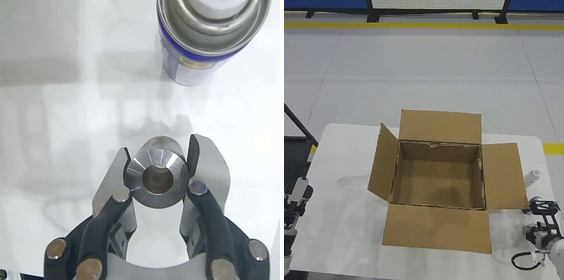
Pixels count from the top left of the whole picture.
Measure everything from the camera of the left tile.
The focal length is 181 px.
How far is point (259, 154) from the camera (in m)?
0.170
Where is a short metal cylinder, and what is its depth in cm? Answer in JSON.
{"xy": [157, 179], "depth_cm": 9.9}
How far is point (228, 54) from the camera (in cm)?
7.4
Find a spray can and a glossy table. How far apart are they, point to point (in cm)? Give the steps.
Spray can: at (211, 16), depth ≈ 6.1 cm
Glossy table: at (55, 101), depth ≈ 17.0 cm
Offset in the image plane ≈ 12.0 cm
Depth offset = 17.0 − 6.1 = 10.9 cm
Total distance = √(offset in the image plane² + depth offset²) = √(12.0² + 10.9²) = 16.2 cm
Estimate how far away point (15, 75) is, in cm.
16.6
